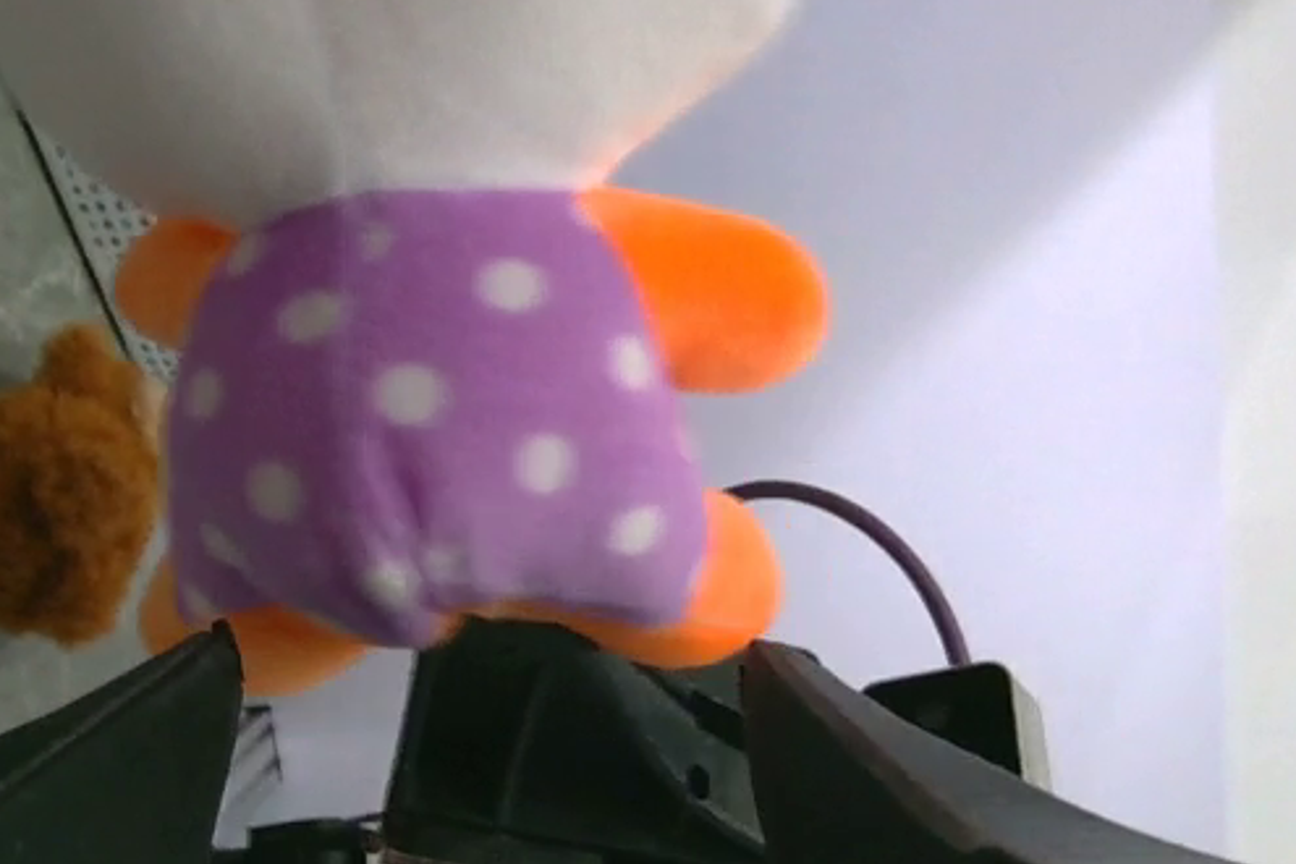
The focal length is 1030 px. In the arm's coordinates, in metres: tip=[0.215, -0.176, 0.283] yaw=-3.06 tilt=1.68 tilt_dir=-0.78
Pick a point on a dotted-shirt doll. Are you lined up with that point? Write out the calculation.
Dotted-shirt doll: pixel (373, 108)
Going straight down, the gripper lands at: (490, 657)
Gap right in the image ≈ -0.074 m
Gap up in the image ≈ -0.015 m (measured parallel to the ground, though from here the point appears above the landing spot)
Image right, in the arm's axes = (cos(yaw), sin(yaw)) = (cos(-3.06), sin(-3.06)) = (-0.997, -0.082)
Image up, in the arm's axes = (-sin(yaw), cos(yaw)) = (0.082, -0.997)
Move = gap right * image right + gap up * image up = -0.074 * (-0.997, -0.082) + (-0.015) * (0.082, -0.997) = (0.073, 0.021) m
New position = tip + move = (0.215, -0.176) + (0.073, 0.021) = (0.288, -0.155) m
Distance to move = sqrt(0.073^2 + 0.021^2) = 0.076 m
Lined up (within 0.02 m)? 0.076 >= 0.02, so no
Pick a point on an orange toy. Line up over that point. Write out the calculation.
Orange toy: pixel (24, 522)
Going straight down, the gripper lands at: (490, 657)
Gap right in the image ≈ -0.009 m
Gap up in the image ≈ 0.278 m
Image right, in the arm's axes = (cos(yaw), sin(yaw)) = (cos(-3.06), sin(-3.06)) = (-0.997, -0.082)
Image up, in the arm's axes = (-sin(yaw), cos(yaw)) = (0.082, -0.997)
Move = gap right * image right + gap up * image up = -0.009 * (-0.997, -0.082) + 0.278 * (0.082, -0.997) = (0.032, -0.276) m
New position = tip + move = (0.215, -0.176) + (0.032, -0.276) = (0.247, -0.452) m
Distance to move = sqrt(0.032^2 + (-0.276)^2) = 0.278 m
Already lined up (within 0.02 m)? 0.278 >= 0.02, so no
